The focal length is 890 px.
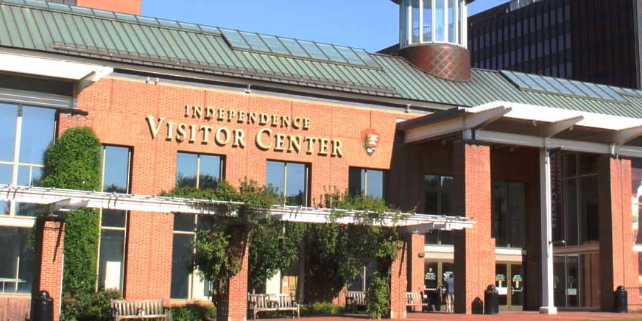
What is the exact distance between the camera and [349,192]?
34921 mm

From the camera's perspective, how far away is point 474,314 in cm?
3219

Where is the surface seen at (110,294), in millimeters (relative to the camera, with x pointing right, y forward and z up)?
(-6270, 26647, -4009)

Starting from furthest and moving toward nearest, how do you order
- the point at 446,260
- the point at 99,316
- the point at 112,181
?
1. the point at 446,260
2. the point at 112,181
3. the point at 99,316

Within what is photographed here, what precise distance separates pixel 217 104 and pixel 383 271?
29.2ft

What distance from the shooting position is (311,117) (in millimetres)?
34140

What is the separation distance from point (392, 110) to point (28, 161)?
14310 millimetres

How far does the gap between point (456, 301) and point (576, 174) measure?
10.5 metres

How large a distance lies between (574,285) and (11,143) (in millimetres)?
24375

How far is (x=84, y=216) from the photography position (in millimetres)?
29254

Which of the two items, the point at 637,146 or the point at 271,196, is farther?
the point at 637,146

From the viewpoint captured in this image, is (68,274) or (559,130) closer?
(68,274)

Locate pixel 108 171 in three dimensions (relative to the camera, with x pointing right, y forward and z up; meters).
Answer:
(-7.33, 30.86, -0.37)

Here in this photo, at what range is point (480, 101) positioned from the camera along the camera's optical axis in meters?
38.7

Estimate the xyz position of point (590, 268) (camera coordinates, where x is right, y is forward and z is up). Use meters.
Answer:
(11.75, 38.64, -4.70)

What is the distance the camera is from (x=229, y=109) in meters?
32.6

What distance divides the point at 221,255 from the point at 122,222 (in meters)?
6.62

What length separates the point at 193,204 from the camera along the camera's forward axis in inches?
986

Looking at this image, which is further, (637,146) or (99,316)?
(637,146)

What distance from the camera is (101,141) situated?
99.7ft

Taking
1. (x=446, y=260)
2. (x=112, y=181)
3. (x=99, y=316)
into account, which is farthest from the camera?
(x=446, y=260)

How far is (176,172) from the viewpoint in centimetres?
3168

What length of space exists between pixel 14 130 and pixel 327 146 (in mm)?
11425
